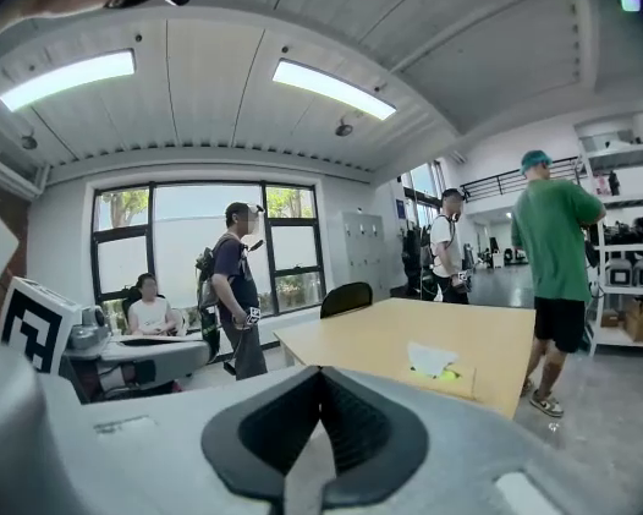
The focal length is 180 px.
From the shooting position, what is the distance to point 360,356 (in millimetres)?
589

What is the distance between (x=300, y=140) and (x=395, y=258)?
2917 mm

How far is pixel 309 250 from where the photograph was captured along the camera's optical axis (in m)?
3.141

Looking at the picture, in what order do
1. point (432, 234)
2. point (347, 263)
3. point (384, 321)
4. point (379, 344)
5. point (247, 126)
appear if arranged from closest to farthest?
point (379, 344) → point (384, 321) → point (432, 234) → point (247, 126) → point (347, 263)

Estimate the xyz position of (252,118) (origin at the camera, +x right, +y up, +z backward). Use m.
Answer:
(-0.781, 1.605, -1.800)

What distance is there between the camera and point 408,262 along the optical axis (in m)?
3.305

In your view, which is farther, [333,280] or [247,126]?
[333,280]

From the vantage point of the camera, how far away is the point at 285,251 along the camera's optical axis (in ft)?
9.547

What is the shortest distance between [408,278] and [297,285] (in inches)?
84.77

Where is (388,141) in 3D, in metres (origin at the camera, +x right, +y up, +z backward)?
(1.019, 1.817, -2.559)

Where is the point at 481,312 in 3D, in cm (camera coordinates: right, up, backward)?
(84.0, -27.3, -76.4)

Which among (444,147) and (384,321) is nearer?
(384,321)

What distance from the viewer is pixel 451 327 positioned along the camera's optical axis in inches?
26.77

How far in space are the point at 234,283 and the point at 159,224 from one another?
2.016m

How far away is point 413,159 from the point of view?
273.5 centimetres

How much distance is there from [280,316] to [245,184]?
6.923 ft

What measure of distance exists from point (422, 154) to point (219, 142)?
2964 millimetres

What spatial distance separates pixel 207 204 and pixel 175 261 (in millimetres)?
904

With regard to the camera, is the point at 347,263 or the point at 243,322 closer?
the point at 243,322

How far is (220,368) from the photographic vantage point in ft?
6.374

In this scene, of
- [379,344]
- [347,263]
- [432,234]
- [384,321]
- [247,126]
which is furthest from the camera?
[347,263]

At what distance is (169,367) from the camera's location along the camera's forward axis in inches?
4.80

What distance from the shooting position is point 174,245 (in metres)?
2.126
